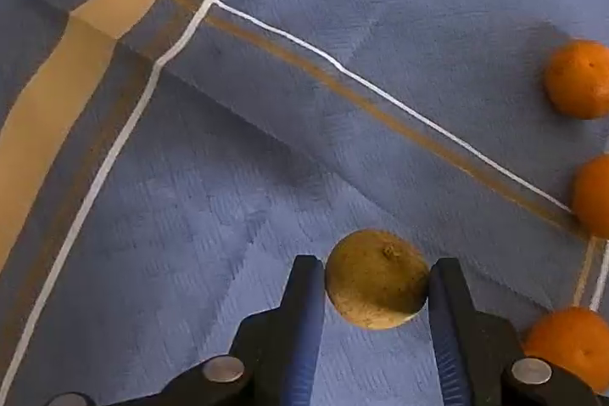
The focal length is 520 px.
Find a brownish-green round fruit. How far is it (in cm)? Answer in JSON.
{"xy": [372, 273], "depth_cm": 11.9}
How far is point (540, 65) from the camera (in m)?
0.229
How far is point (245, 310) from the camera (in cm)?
17.0
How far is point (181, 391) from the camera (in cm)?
7.1
